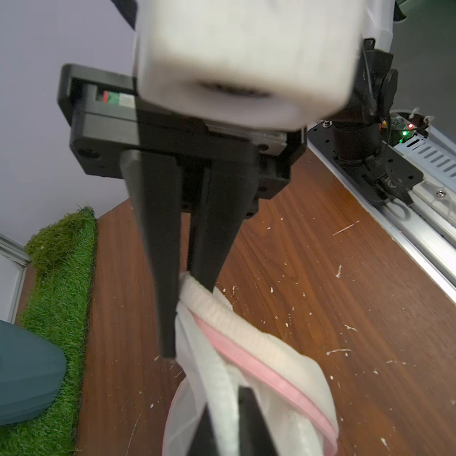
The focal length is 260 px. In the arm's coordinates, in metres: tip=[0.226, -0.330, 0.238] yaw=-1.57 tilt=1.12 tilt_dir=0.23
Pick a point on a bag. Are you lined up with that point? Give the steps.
Bag: at (257, 355)
Where the gripper would land if lowered vertically: (228, 393)
Error right in the picture ≈ 0.012 m
Error up in the picture ≈ 0.012 m
Picture right, in the arm's axes = (cos(yaw), sin(yaw)) = (cos(-1.57), sin(-1.57)) = (0.001, -1.000)
Picture up, in the arm's axes = (-sin(yaw), cos(yaw)) = (1.000, 0.001)
Move = error right × picture right + error up × picture up = 0.012 × (0.001, -1.000) + 0.012 × (1.000, 0.001) = (0.012, -0.012) m
Goal = tip + move = (0.226, -0.330) + (0.012, -0.012) = (0.238, -0.342) m
Distance to move = √(0.012² + (-0.012)²) = 0.017 m
Lined up (within 0.02 m)? 0.017 < 0.02, so yes
